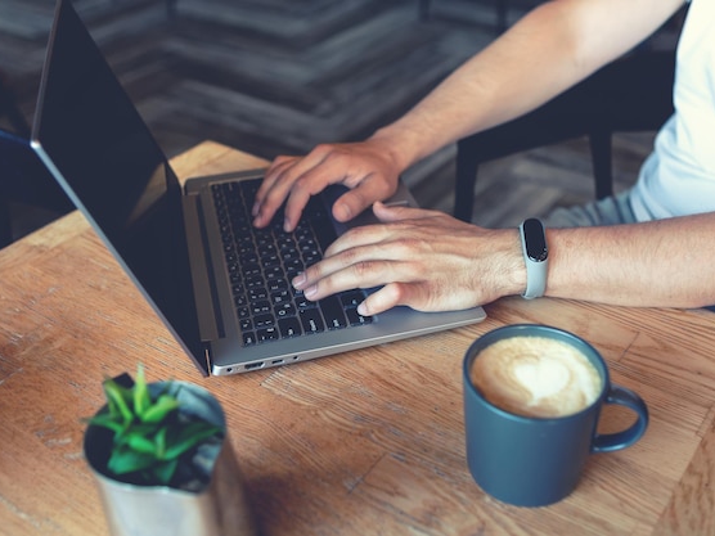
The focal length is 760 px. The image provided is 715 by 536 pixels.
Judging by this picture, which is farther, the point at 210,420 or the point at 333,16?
the point at 333,16

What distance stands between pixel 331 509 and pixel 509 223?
177 centimetres

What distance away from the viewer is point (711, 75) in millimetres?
1014

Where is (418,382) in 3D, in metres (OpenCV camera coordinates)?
(0.06, 0.11, 0.70)

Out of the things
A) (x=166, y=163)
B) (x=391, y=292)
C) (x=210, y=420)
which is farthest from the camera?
(x=166, y=163)

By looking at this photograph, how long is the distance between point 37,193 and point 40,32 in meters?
2.96

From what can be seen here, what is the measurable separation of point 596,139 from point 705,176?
1.56ft

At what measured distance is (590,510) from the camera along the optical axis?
58 cm

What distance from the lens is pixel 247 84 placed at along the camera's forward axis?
3166 millimetres

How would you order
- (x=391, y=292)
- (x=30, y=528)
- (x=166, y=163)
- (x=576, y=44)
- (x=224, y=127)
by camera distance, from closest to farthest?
(x=30, y=528), (x=391, y=292), (x=166, y=163), (x=576, y=44), (x=224, y=127)

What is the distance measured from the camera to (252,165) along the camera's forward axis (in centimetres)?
109

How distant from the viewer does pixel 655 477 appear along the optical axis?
60cm

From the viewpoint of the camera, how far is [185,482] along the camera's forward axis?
1.55ft

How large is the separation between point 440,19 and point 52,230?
3107 millimetres

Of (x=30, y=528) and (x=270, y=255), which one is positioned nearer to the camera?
(x=30, y=528)

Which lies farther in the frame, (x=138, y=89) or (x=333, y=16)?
(x=333, y=16)

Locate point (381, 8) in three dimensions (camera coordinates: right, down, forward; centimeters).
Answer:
(12, -132, 387)

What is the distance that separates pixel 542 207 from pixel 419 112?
1340mm

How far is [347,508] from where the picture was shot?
592mm

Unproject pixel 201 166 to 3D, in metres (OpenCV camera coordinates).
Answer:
(-0.22, -0.14, 1.08)

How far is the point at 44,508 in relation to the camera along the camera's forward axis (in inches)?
23.5

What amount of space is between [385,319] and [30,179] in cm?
69

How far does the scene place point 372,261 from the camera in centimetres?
81
